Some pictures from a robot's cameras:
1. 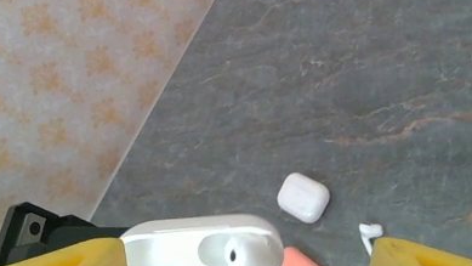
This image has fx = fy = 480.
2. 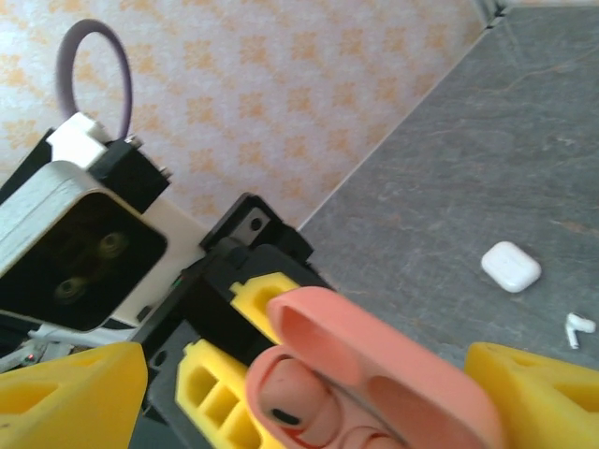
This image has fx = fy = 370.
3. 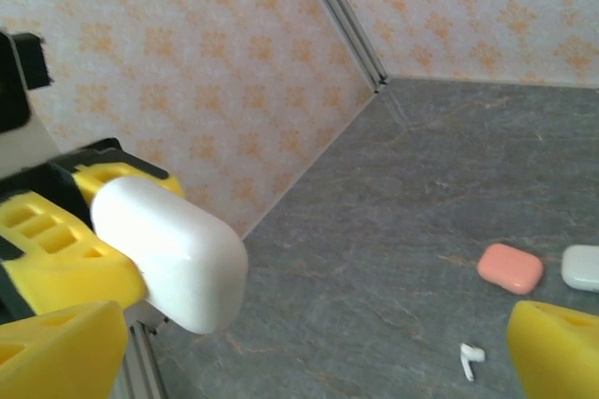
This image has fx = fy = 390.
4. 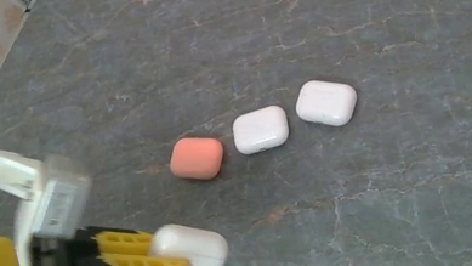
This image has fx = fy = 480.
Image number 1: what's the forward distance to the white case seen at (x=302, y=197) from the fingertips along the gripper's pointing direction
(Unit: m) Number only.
0.338
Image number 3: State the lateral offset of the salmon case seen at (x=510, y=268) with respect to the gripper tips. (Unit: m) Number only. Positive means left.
-0.201
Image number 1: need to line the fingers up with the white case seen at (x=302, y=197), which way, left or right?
right
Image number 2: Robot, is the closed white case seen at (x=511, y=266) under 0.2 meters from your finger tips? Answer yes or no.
No
